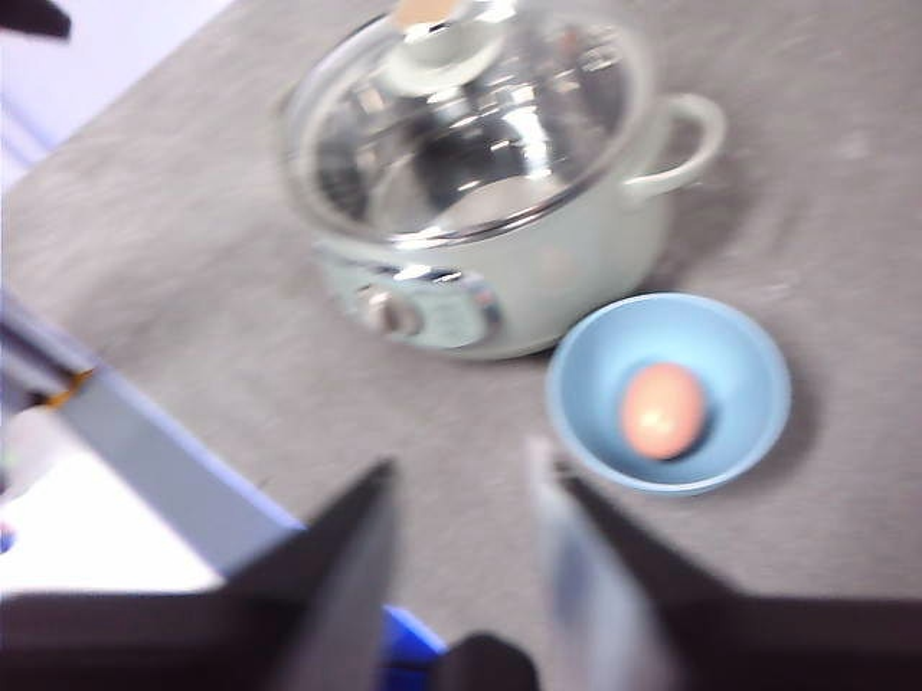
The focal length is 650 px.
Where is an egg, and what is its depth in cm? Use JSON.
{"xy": [664, 396], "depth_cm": 36.6}
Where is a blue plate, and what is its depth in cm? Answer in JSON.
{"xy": [693, 331], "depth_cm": 38.6}
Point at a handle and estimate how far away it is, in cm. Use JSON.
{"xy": [696, 108], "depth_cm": 36.4}
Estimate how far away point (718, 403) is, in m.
0.384
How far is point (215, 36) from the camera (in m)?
0.814
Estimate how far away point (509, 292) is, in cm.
36.8
